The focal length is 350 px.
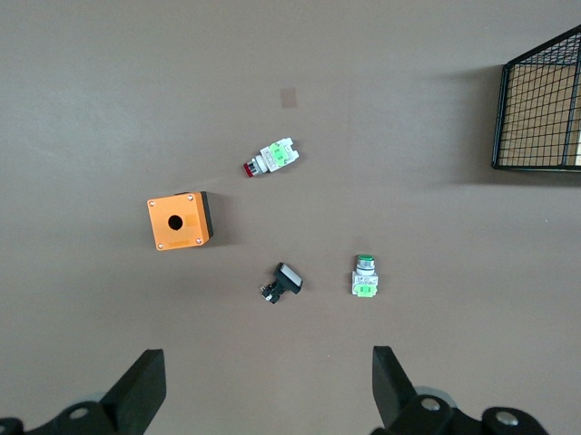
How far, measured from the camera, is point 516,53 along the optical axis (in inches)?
20.67

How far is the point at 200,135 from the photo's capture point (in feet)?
1.813

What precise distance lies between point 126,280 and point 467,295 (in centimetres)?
57.7

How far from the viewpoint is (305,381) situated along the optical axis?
0.619m

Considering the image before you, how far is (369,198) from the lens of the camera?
22.20 inches

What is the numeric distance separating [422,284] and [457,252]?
0.254ft

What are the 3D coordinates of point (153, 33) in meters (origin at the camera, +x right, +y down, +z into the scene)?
(-0.212, -0.285, 0.529)

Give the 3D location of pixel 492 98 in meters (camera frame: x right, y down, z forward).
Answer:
(0.306, -0.190, 0.536)

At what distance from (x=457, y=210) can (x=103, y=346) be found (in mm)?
646

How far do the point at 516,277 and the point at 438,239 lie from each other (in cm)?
14.9

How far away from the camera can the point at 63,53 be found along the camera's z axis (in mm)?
536

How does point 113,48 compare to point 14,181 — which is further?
point 14,181

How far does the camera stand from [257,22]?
0.524m

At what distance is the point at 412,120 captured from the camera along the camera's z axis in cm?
54.3

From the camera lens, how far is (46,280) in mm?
596

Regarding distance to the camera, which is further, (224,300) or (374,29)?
(224,300)

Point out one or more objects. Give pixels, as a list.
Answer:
- wire-sided wooden tray (536, 101)
